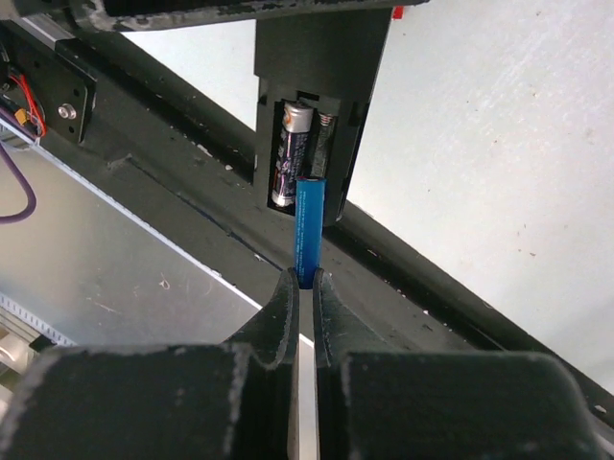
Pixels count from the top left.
The distance from the camera to the spot at pixel [250, 269] is 15 inches.
From the lens, the spot at pixel [39, 220] is about 18 inches away.
From the viewpoint of this photo, the spot at pixel [134, 203] is 15 inches away.
Of the spot at pixel [525, 145] and the spot at pixel [208, 310], the one sitting further away is the spot at pixel [208, 310].
The z-distance from the camera to the spot at pixel [33, 185] is 17 inches.
The 3D distance between the spot at pixel [250, 269] and the spot at pixel [134, 203] comes to 5 inches.
Between the spot at pixel [484, 25] and the spot at pixel [39, 220], the distance is 20 inches.
In this image, the depth of the spot at pixel [484, 25] is roughly 8 inches.
